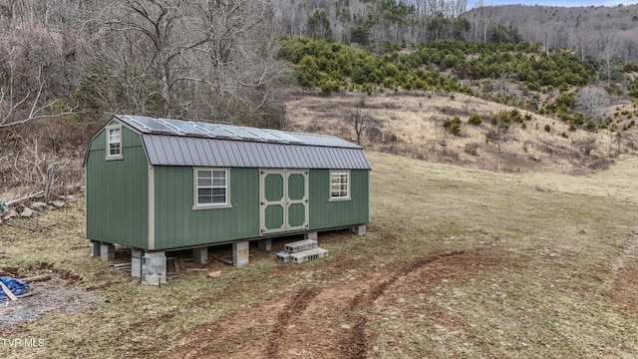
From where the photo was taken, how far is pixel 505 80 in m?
57.9

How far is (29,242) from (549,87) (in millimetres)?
63730

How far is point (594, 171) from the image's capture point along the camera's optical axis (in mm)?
30141

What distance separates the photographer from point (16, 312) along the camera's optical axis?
6441 millimetres

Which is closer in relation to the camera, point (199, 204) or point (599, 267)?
point (199, 204)

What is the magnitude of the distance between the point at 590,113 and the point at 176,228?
51.9 m

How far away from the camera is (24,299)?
7.04m

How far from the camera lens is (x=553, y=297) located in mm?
8070

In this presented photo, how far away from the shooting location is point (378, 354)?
5.36 meters

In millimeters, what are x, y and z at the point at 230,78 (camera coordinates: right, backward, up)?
(-4082, -18594, 4681)

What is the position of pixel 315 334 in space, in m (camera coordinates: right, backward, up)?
(-0.05, -5.95, -2.29)

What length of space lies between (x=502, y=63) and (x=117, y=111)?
6278 centimetres

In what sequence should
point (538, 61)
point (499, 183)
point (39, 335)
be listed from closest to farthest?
point (39, 335) < point (499, 183) < point (538, 61)

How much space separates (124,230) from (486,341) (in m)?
7.45

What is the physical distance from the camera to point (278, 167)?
10.6 metres

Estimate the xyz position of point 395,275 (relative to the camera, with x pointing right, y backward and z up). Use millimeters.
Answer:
(1731, -9125, -2184)

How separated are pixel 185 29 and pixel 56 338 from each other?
15406 millimetres

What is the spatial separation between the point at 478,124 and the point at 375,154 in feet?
44.4

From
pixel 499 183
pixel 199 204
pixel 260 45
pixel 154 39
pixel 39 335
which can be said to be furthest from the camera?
pixel 260 45

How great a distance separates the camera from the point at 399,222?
15.2m

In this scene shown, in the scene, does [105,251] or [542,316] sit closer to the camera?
[542,316]

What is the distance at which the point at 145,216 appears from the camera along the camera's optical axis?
8.21 metres

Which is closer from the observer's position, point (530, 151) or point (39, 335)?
point (39, 335)
